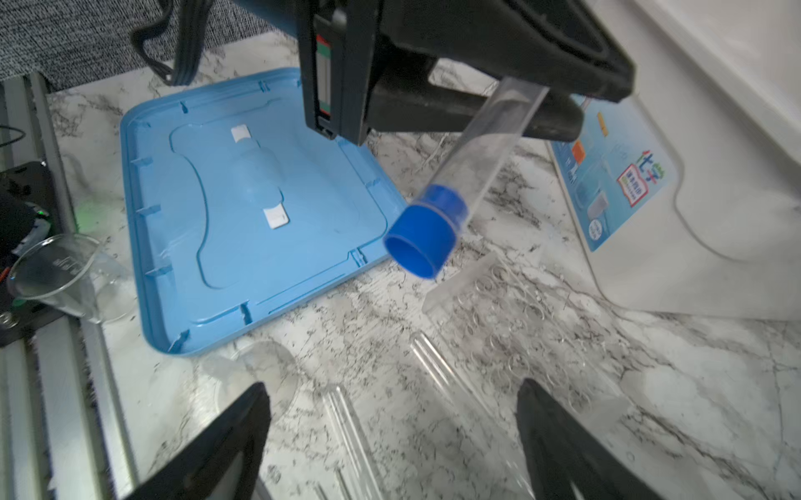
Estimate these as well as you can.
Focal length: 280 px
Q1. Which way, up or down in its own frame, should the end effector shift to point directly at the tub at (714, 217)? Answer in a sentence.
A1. For pointing at the tub at (714, 217), the required vertical shift in gripper coordinates is up.

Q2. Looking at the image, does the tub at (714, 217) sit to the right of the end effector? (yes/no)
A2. Yes.

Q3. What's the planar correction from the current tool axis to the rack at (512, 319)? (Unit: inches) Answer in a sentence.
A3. To line the gripper up with the rack at (512, 319) in its own frame, it should move 4.4in right and 3.3in down.

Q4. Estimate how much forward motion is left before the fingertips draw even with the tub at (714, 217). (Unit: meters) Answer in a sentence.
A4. The fingertips would draw level with the tub at (714, 217) after a forward move of 0.088m.

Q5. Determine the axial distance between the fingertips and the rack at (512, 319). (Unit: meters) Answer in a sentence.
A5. To be level with the rack at (512, 319), the gripper must still advance 0.130m.

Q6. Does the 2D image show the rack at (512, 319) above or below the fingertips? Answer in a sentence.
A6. In the 2D image, the rack at (512, 319) is above the fingertips.

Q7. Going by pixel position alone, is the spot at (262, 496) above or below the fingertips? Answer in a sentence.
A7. In the picture, the spot at (262, 496) is below the fingertips.

